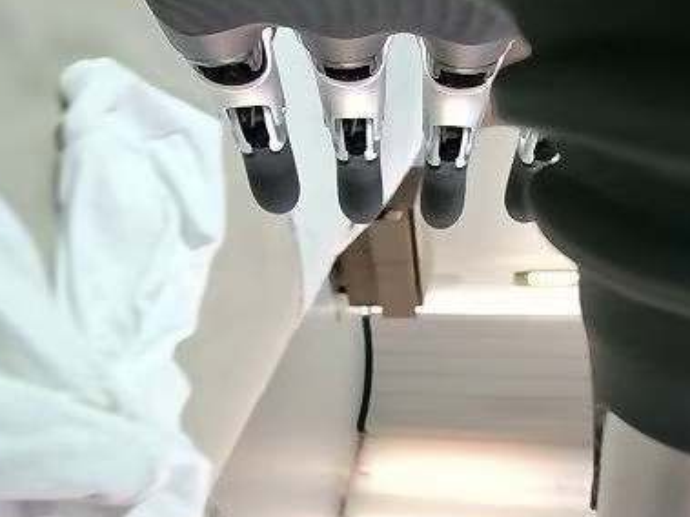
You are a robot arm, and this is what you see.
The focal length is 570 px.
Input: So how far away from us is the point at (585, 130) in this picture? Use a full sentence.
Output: From the viewpoint of this photo, the point at (585, 130) is 6 centimetres away.
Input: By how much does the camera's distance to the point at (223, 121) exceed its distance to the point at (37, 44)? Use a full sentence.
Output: Depth-wise, the point at (223, 121) exceeds the point at (37, 44) by 19 centimetres.
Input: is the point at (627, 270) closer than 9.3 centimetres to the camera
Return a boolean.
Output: True
